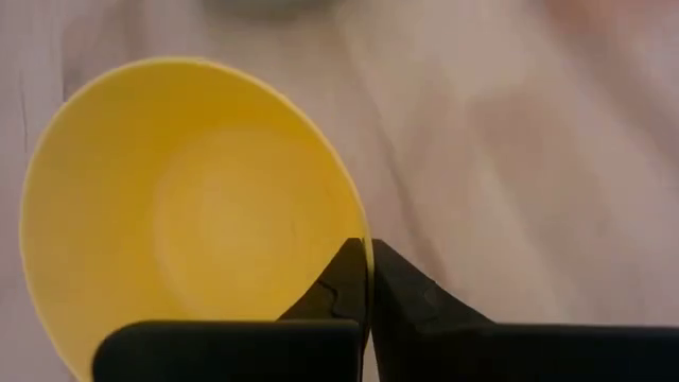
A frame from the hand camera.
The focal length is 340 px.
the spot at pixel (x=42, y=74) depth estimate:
236 mm
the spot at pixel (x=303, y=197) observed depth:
135 mm
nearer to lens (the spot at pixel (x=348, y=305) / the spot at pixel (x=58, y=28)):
the spot at pixel (x=348, y=305)
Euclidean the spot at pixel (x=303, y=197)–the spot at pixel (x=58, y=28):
253 mm
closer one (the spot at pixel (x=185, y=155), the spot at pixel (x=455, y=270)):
the spot at pixel (x=185, y=155)
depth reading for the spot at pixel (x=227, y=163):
139 mm
